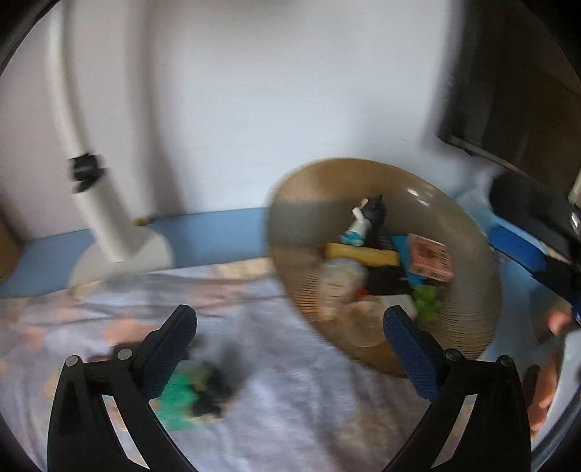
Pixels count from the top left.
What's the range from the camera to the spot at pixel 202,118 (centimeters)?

22.4 centimeters.

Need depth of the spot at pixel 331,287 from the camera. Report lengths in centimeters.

19.8 centimeters.

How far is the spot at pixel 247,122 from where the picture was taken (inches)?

9.5 inches.

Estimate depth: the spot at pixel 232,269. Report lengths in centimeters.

23.3 centimeters.

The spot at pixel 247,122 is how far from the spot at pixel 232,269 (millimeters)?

173 millimeters.

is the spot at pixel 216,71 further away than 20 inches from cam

No.

